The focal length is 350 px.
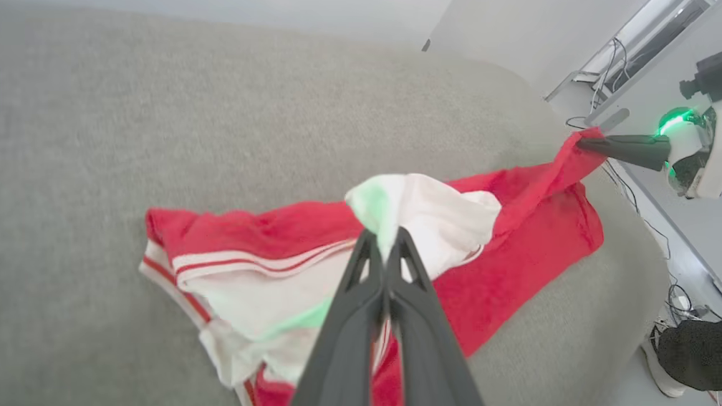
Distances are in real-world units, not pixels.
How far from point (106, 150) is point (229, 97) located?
111 millimetres

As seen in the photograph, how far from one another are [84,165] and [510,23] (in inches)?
30.05

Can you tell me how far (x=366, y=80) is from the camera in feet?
1.400

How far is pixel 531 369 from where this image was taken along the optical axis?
293mm

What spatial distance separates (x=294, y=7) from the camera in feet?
1.680

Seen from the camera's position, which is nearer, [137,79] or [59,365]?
[59,365]

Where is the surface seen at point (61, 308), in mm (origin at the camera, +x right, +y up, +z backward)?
(-158, -56, -198)

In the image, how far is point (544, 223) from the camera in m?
0.390

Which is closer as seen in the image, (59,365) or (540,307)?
(59,365)

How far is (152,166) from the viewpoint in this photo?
26.1cm

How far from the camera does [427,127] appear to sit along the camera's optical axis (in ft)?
1.362

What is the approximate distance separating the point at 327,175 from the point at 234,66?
0.518 feet

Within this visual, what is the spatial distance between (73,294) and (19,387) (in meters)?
0.047

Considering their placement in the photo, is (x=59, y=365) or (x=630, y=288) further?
(x=630, y=288)

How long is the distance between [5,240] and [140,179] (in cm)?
7.6

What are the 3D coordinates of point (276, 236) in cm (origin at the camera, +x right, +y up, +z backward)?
(-5.8, -2.3, -25.2)

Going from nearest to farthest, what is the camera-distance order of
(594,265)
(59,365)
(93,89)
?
(59,365) → (93,89) → (594,265)

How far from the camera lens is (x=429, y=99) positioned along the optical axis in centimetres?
45.7

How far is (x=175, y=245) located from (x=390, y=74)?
1.116 feet

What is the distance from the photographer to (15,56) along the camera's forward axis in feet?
0.917

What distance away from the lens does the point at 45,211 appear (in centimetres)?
22.1

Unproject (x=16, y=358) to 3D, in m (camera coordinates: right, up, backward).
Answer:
(-0.167, -0.075, -0.180)

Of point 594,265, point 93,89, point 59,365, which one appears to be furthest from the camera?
point 594,265
